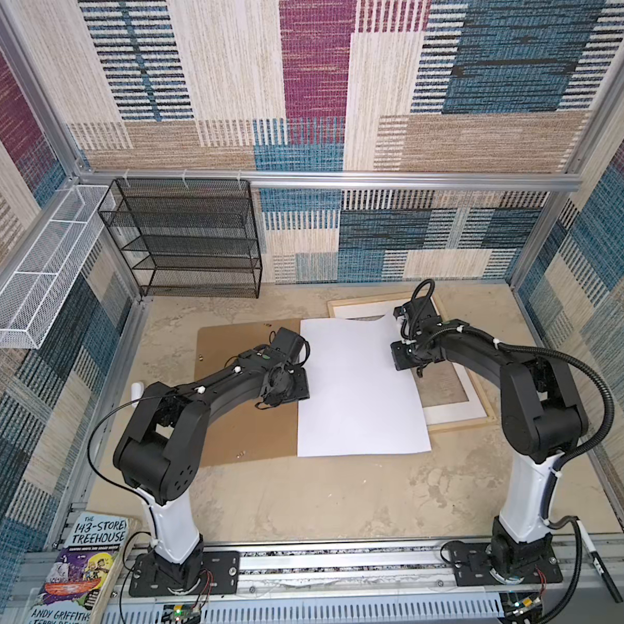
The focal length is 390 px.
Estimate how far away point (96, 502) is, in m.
0.83
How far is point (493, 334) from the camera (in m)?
1.12
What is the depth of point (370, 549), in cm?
78.5
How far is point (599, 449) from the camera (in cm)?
93.0
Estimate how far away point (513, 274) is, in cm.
124.4
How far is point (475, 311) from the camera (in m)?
1.16
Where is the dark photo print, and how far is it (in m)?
(358, 404), 0.957 m
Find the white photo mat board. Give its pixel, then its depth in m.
(437, 414), 0.971 m
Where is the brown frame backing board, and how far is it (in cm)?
(220, 341), 113.1 cm
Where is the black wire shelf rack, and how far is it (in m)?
(180, 237), 1.126 m
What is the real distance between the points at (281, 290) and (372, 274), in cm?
29.7
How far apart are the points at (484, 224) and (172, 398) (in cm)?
97.7
